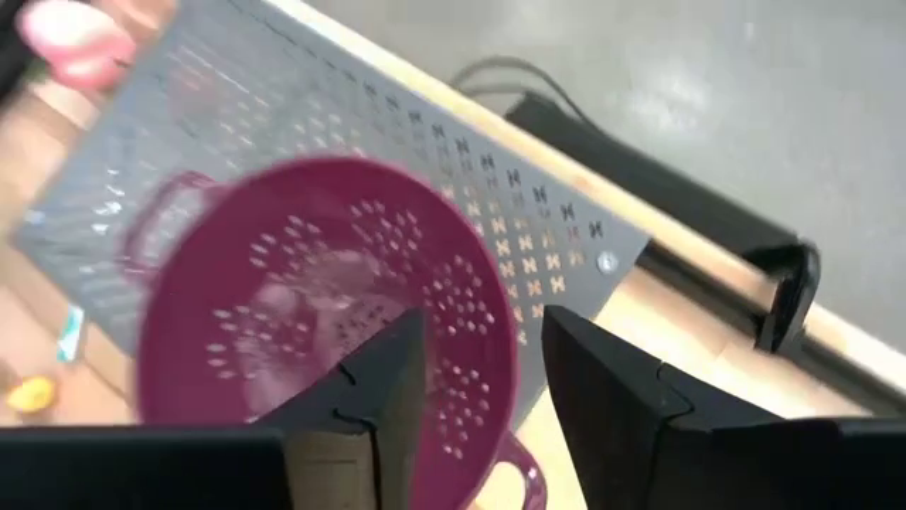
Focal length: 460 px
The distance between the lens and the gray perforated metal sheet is 0.276m.
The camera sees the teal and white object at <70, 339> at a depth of 0.419m.
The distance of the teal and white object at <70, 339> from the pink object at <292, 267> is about 0.344m.
